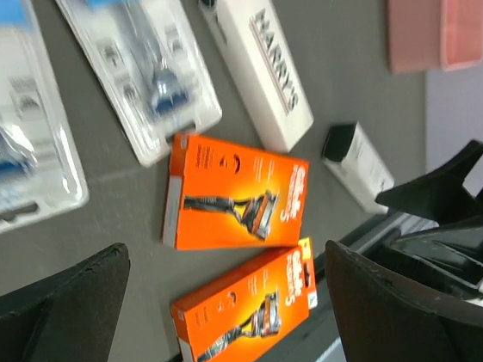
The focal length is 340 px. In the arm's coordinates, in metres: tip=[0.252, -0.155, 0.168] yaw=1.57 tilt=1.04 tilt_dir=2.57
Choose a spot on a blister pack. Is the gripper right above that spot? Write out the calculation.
Blister pack: pixel (3, 147)
Spot straight below the gripper: (97, 224)
Offset right in the image ~ -0.063 m
Offset up in the image ~ 0.054 m
Image right, in the arm's axes = (cos(yaw), sin(yaw)) = (cos(1.57), sin(1.57)) = (0.001, 1.000)
Image up, in the arm's axes = (-sin(yaw), cos(yaw)) = (-1.000, 0.001)
Move = offset right * image right + offset up * image up = -0.063 * (0.001, 1.000) + 0.054 * (-1.000, 0.001) = (-0.054, -0.063) m
Goal = tip + move = (0.252, -0.155) + (-0.054, -0.063) = (0.198, -0.218) m
Length of the move = sqrt((-0.054)**2 + (-0.063)**2) = 0.083 m
Lined up (within 0.02 m)? 0.083 >= 0.02, so no
